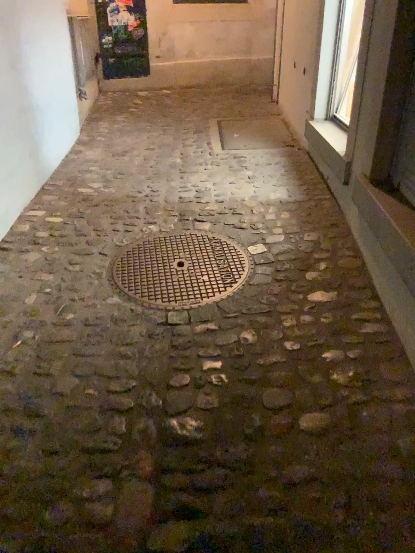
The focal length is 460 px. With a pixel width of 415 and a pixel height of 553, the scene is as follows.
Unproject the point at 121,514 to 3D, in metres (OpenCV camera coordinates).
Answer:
(-0.23, 0.65, 1.21)

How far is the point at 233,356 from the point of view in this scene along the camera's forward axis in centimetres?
172

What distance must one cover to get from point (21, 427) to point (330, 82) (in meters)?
2.92

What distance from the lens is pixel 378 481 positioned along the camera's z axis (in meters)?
1.25

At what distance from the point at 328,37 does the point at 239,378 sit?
8.37 feet

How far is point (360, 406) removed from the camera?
4.83ft

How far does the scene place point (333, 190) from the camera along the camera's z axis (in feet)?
9.21

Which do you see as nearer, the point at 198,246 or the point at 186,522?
the point at 186,522

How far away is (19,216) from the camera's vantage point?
8.70 ft

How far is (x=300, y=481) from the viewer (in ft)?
4.16

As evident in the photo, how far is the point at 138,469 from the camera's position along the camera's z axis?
52.4 inches

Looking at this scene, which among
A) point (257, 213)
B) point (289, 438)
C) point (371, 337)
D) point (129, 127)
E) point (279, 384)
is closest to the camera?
point (289, 438)

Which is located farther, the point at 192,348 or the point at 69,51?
the point at 69,51

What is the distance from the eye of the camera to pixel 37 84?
9.62 feet

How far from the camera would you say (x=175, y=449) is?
4.55 ft

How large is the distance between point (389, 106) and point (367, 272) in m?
0.73

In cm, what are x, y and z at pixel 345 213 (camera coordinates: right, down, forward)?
(79, -32, 258)

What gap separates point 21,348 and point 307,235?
1.52m

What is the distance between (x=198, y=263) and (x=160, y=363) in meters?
0.72

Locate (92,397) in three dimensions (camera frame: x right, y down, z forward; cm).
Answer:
(-39, 43, 156)

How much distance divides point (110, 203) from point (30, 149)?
0.58m

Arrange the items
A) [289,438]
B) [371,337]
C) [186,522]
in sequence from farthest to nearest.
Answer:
[371,337], [289,438], [186,522]

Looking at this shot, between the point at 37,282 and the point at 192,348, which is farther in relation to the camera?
the point at 37,282
